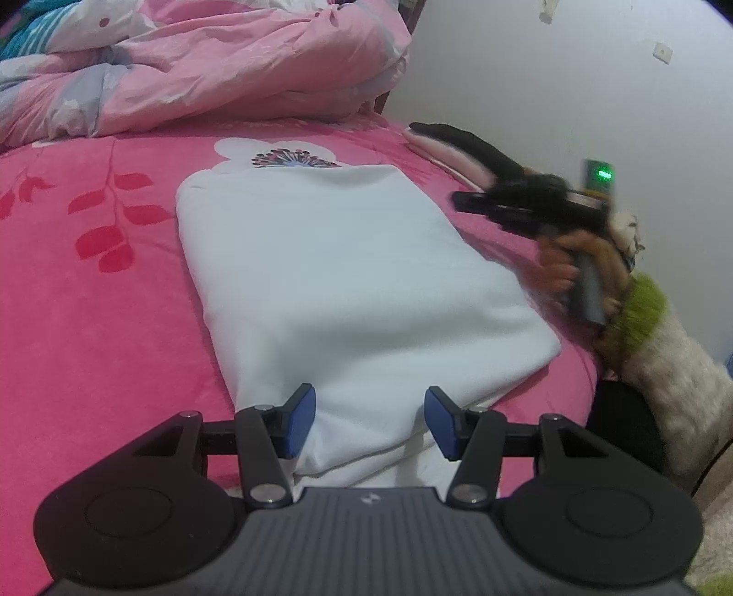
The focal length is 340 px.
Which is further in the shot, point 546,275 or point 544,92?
point 544,92

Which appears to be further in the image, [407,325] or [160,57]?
[160,57]

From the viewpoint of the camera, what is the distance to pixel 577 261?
30.5 cm

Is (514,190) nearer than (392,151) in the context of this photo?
Yes

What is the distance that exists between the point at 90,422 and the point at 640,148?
1.72 m

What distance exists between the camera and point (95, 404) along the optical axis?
0.13 metres

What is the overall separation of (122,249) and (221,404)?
0.17m

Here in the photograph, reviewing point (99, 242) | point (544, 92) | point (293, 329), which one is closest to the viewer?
point (293, 329)

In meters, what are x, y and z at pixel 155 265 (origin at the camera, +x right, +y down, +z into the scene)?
(-0.160, -0.036, 0.219)

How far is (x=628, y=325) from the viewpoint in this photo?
27.6cm

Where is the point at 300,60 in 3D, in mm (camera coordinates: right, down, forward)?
(-109, -406, 432)

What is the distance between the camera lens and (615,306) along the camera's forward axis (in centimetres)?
28.9

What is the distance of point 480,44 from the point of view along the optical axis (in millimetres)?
1352

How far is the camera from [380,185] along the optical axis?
327 mm

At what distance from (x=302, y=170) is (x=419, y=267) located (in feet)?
0.53

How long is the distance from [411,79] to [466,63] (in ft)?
1.38

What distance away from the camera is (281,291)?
17.2cm

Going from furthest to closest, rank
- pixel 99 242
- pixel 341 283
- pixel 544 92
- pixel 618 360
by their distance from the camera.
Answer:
pixel 544 92 → pixel 618 360 → pixel 99 242 → pixel 341 283

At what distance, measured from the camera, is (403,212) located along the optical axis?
29.3cm

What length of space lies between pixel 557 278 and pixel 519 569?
0.34 meters

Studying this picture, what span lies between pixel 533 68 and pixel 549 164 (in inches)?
20.17

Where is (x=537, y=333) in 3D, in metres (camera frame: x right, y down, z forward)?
(0.129, 0.016, 0.239)

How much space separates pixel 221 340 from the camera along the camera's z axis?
162 mm
